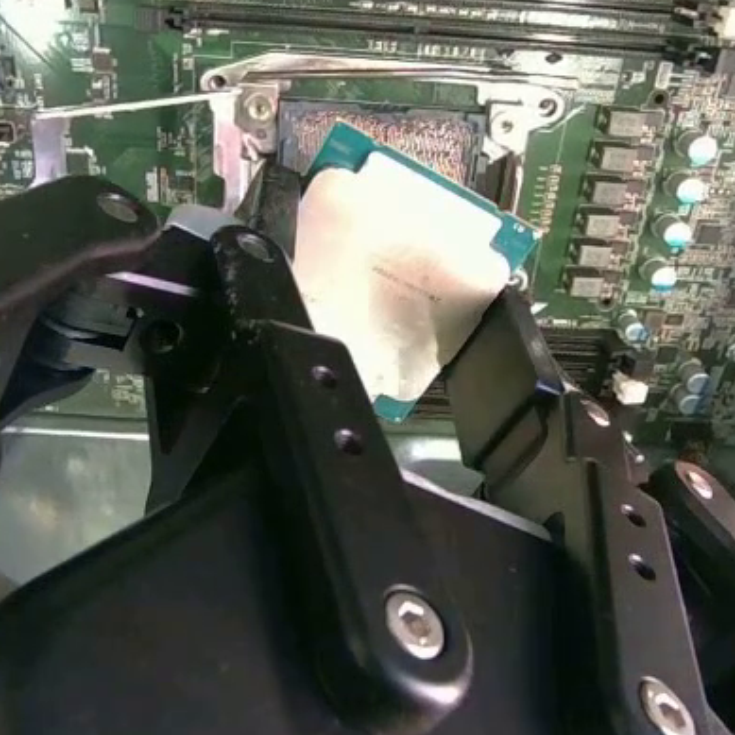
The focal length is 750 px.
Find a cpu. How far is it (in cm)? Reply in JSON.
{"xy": [407, 278], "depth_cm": 14.3}
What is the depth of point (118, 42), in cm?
20.8
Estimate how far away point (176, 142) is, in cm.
22.1
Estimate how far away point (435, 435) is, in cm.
26.9
